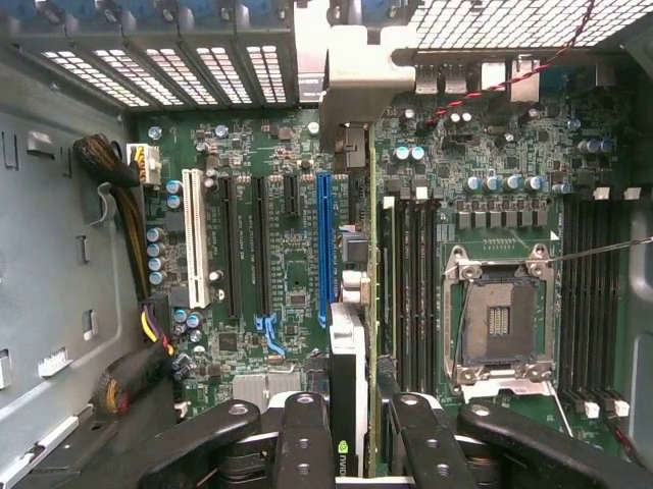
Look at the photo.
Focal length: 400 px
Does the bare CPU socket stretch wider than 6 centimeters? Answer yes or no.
No.
